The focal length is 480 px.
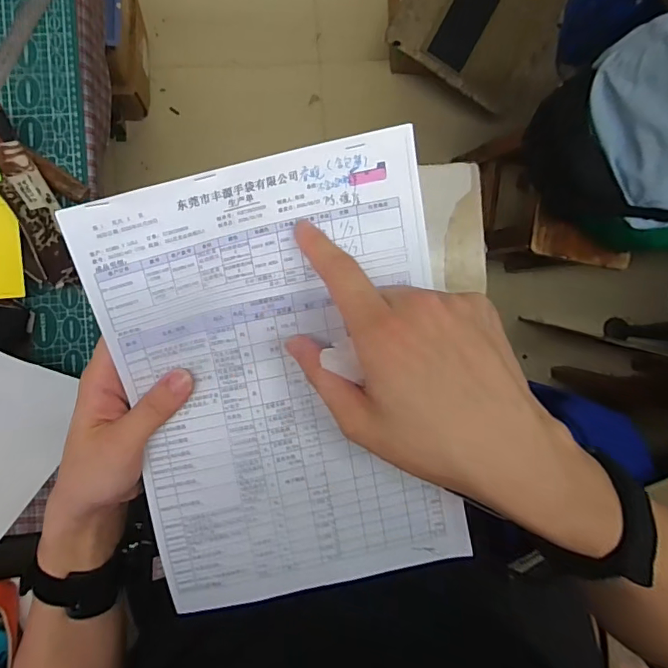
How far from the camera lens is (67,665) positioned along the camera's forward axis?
13.41 inches

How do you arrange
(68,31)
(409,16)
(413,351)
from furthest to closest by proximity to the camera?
(409,16), (68,31), (413,351)

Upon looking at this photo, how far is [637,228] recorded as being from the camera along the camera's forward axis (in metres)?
0.949

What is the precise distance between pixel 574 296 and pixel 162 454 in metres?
1.494

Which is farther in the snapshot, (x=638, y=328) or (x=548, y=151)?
(x=638, y=328)

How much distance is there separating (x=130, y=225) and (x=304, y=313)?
12.4 cm

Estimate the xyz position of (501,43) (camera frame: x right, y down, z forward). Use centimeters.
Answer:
(41.0, -74.2, 124.4)

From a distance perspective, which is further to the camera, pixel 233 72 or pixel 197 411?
pixel 233 72

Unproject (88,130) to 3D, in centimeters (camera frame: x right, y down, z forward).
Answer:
(-30.6, -25.2, 53.2)

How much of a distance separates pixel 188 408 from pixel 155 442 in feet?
0.101

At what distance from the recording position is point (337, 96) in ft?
4.417

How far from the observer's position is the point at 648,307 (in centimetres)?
162.2

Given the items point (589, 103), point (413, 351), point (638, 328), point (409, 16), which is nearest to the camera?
point (413, 351)

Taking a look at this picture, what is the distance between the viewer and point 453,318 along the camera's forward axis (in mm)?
258

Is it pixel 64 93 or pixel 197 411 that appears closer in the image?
pixel 197 411

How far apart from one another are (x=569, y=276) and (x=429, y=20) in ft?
2.678

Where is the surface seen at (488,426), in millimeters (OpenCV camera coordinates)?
(68, 42, 251)

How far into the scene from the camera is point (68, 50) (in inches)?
20.06

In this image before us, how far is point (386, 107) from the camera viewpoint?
4.543ft

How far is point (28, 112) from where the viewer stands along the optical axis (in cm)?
50.4

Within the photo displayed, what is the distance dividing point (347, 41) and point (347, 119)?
217 millimetres

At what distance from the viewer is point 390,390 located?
249 mm

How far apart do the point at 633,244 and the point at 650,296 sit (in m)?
0.714
